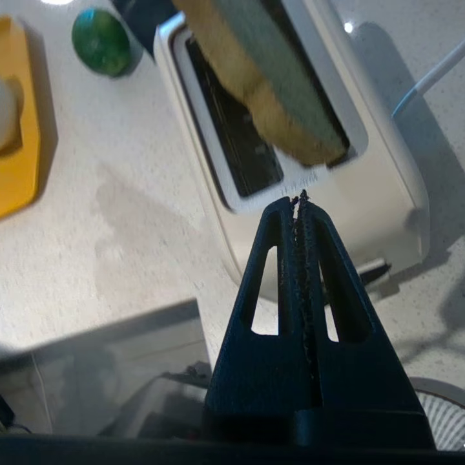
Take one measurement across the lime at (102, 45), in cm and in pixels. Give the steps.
Physical size ≈ 6.8 cm
Endpoints: (84, 64), (124, 24)
Apparent size = sqrt((124 - 84)^2 + (64 - 24)^2) = 57 px
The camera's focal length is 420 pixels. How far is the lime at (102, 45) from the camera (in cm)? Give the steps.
Distance = focal length * physical size / apparent size = 420 * 6.8 / 57 = 50.1 cm
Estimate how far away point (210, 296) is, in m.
0.432
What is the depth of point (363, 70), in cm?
24.7
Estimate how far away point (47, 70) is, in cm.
57.4
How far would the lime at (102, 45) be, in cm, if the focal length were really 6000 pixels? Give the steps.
Distance = focal length * physical size / apparent size = 6000 * 6.8 / 57 = 715.8 cm
